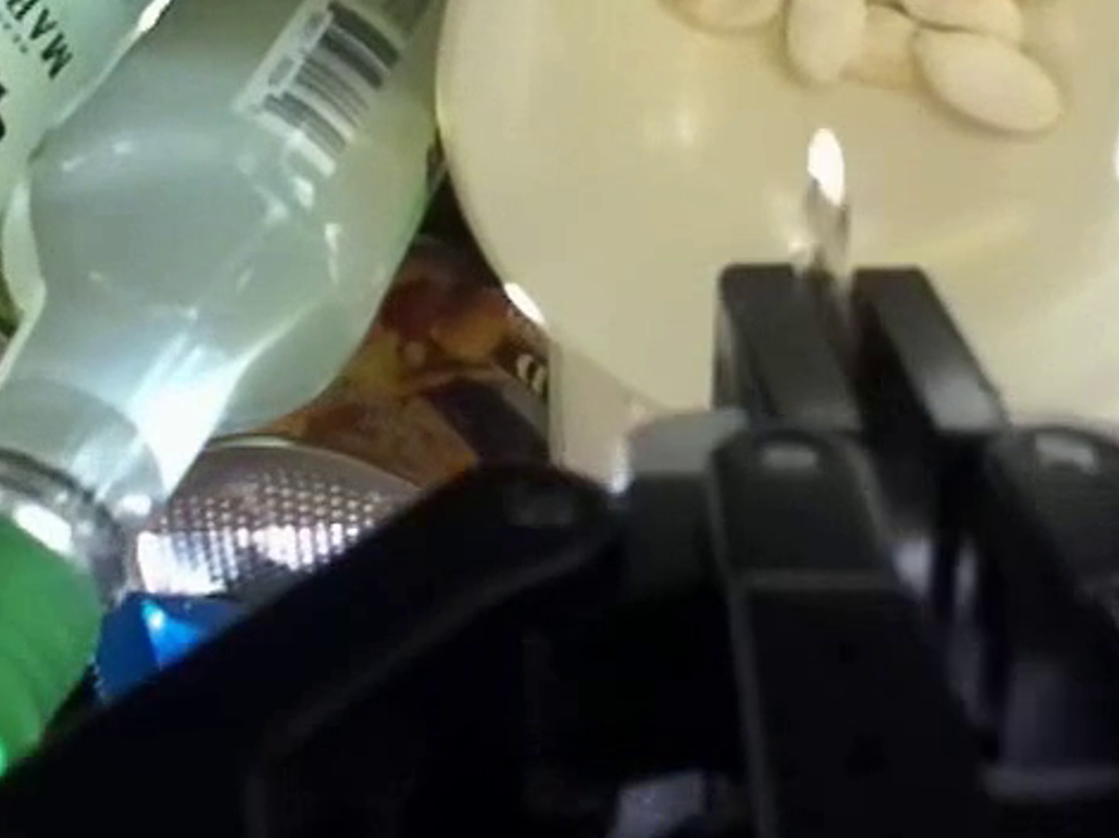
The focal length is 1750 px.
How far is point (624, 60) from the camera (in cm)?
25.4
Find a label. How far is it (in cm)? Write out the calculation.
Pixel: (317, 79)
Edge pixels: (275, 38), (373, 106)
Size in the image = √((373 - 275)² + (106 - 38)²) = 119 px
Real size ≈ 1.5 cm
Distance from the camera = focal length × real size / size in the image = 1750 × 1.5 / 119 = 22.1 cm
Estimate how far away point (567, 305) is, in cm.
24.8
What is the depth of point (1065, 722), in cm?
11.2
